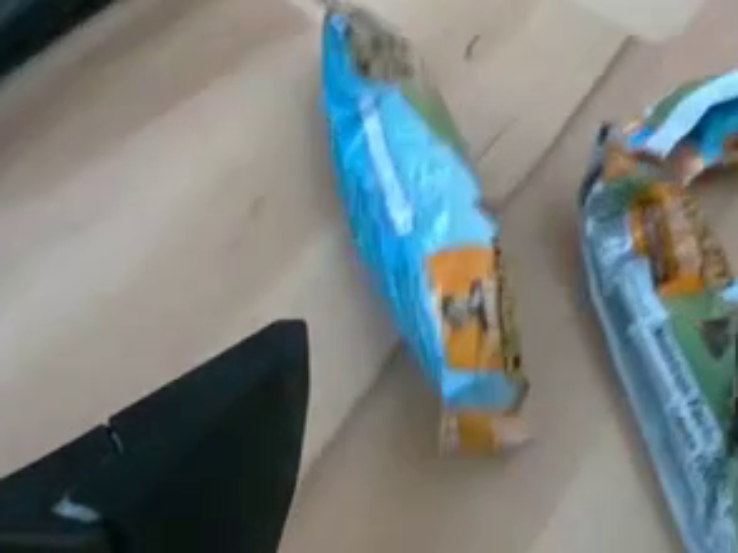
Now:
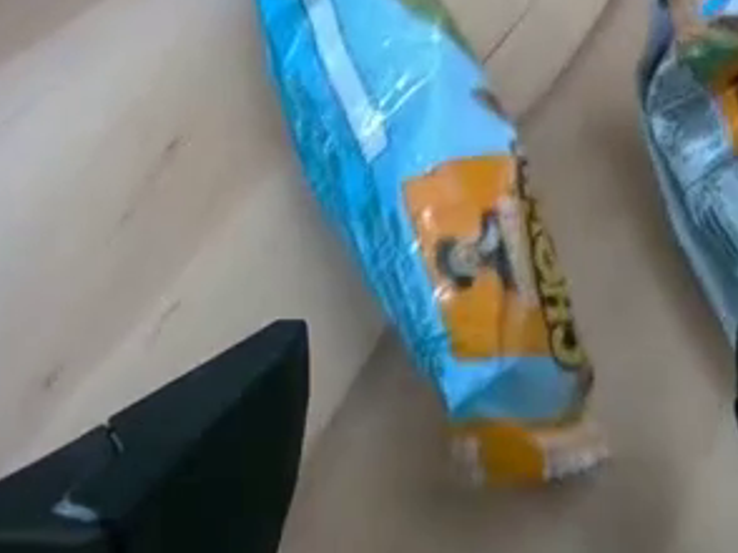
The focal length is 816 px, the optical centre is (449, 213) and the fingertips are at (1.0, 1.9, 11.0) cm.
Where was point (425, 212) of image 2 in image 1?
[436, 279]
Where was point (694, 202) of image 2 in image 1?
[606, 281]
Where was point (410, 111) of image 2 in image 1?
[430, 208]
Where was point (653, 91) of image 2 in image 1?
[588, 203]
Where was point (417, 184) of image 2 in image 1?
[432, 260]
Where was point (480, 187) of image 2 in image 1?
[471, 265]
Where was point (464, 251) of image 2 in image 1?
[458, 305]
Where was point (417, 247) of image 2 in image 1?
[431, 300]
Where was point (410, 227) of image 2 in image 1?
[427, 288]
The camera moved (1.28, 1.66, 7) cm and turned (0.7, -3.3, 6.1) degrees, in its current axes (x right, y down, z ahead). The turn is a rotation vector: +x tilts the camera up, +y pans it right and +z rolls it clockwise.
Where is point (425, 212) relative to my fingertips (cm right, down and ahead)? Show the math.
In image 1: (436, 279)
Lens distortion: small
With the camera's turn undone = (436, 279) rotated by (-0.7, 3.3, -6.1) degrees = (491, 288)
Parallax in y = 288 - 212 = 76 px
Pixels from centre = 288 - 213 = 75 px
Depth = (focal length * move down - pixels from centre * move ahead) / parallax = (816 * 1.66 - 75 * 7) / 76 = (1354.56 - 525) / 76 = 829.56 / 76 = 10.9 cm
Right of the camera = (x - centre x) * depth / focal length = (425 - 449) * 10.9 / 816 = -0.3 cm
Down from the camera = (y - centre y) * depth / focal length = (212 - 213) * 10.9 / 816 = 0.0 cm
Offset = (right, down, depth) - fingertips = (-0.3, 0.0, 10.9) - (1.0, 1.9, 11.0) = (-1.3, -1.9, -0.1) cm
Would the fingertips close on that exact spot? no
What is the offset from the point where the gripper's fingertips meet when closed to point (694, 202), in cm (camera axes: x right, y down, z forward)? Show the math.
In image 1: (606, 281)
Lens distortion: small
With the camera's turn undone = (606, 281) rotated by (-0.7, 3.3, -6.1) degrees = (662, 272)
Parallax in y = 272 - 202 = 70 px
Pixels from centre = 272 - 213 = 59 px
Depth = (focal length * move down - pixels from centre * move ahead) / parallax = (816 * 1.66 - 59 * 7) / 70 = (1354.56 - 413) / 70 = 941.56 / 70 = 13.5 cm
Right of the camera = (x - centre x) * depth / focal length = (694 - 449) * 13.5 / 816 = 4.1 cm
Down from the camera = (y - centre y) * depth / focal length = (202 - 213) * 13.5 / 816 = -0.2 cm
Offset = (right, down, depth) - fingertips = (4.1, -0.2, 13.5) - (1.0, 1.9, 11.0) = (3.1, -2.1, 2.5) cm
Would the fingertips close on that exact spot? no
